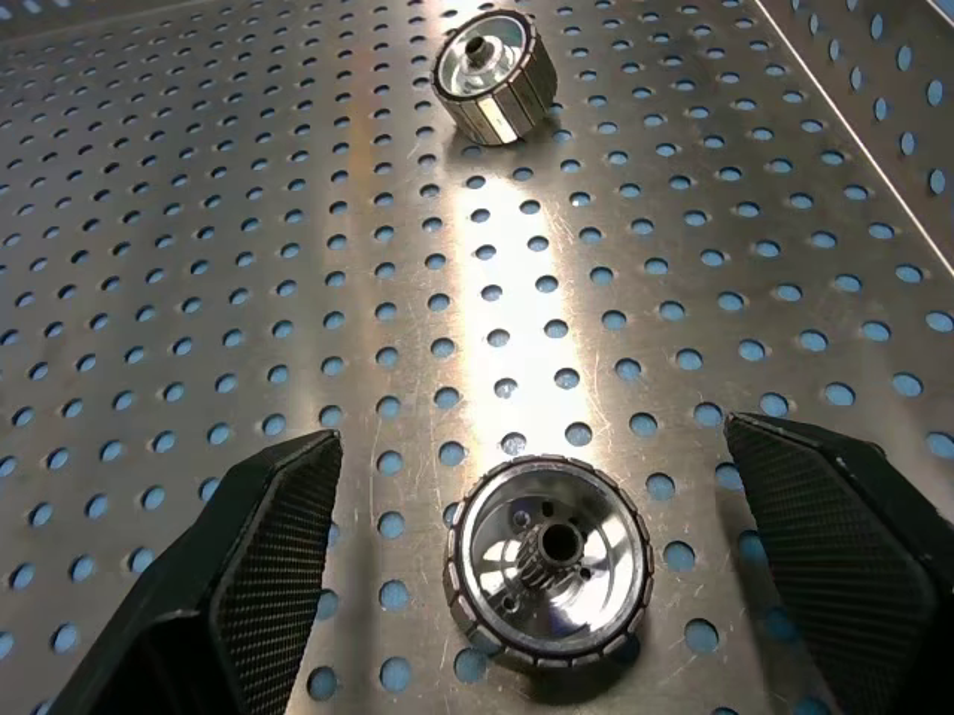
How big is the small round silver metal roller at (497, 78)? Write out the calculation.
Actual span: about 4.1 cm
Opposite edges: (462, 27), (532, 127)
Span in the image = sqrt((532 - 462)^2 + (127 - 27)^2) = 122 px
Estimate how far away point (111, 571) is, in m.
0.14
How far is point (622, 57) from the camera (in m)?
0.20
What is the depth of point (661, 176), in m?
0.17
